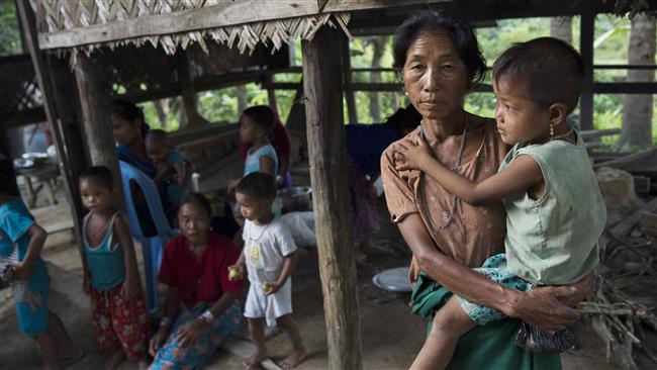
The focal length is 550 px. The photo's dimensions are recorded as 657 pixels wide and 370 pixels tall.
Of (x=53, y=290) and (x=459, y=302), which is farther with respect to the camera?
(x=53, y=290)

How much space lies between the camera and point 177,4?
3.20 metres

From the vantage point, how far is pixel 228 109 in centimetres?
1452

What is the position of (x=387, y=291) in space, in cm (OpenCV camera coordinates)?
(53, 96, 495)

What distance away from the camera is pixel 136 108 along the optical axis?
4551 mm

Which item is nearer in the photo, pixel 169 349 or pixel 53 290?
pixel 169 349

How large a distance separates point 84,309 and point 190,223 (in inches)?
74.6

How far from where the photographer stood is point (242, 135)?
15.3 feet

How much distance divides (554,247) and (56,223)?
764 centimetres

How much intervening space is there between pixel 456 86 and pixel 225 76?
23.3 ft

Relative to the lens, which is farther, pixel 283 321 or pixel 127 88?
pixel 127 88

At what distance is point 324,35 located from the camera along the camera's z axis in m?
2.72

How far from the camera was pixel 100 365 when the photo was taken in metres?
4.17

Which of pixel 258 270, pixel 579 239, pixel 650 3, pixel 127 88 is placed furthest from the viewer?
pixel 127 88

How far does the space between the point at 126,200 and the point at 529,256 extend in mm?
3586

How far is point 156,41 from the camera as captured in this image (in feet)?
11.2

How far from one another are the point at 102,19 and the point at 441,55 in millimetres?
2840

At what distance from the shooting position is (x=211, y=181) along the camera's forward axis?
814 centimetres

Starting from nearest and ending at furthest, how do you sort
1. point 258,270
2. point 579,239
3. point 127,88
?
point 579,239
point 258,270
point 127,88

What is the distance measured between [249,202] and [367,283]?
6.77 ft

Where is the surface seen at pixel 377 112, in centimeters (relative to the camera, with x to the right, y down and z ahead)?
(112, -165, 1254)

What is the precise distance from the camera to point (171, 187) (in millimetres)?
4633

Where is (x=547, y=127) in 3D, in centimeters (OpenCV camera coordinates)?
(62, -16, 157)
